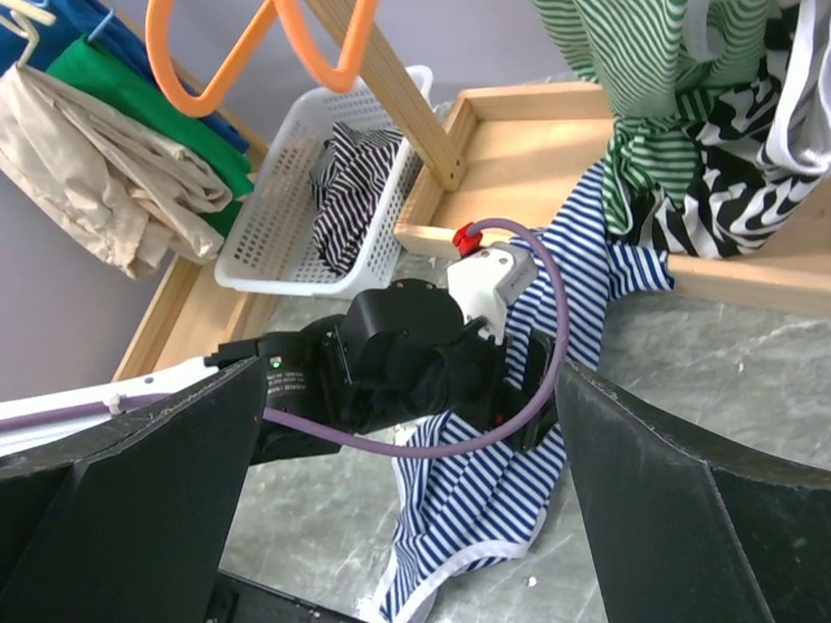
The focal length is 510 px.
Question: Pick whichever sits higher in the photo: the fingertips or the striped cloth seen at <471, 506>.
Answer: The fingertips.

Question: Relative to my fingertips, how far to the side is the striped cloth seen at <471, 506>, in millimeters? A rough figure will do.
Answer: Right: 46 millimeters.

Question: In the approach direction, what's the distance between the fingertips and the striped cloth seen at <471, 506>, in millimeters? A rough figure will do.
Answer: Approximately 75 millimeters.

